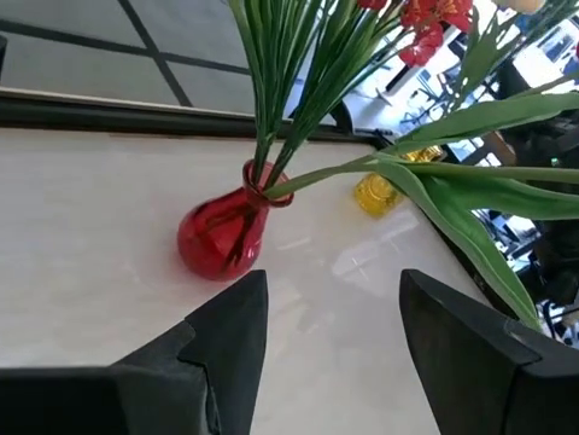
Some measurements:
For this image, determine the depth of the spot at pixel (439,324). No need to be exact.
8 cm from the camera.

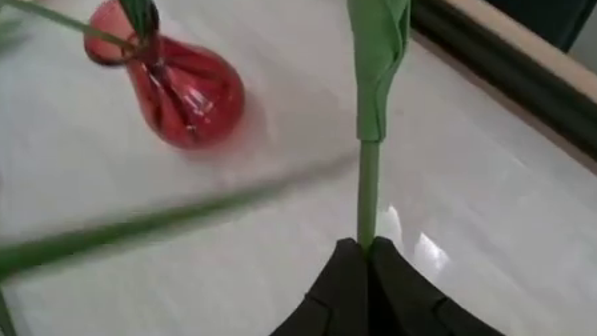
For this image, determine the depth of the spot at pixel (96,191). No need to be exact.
32 cm from the camera.

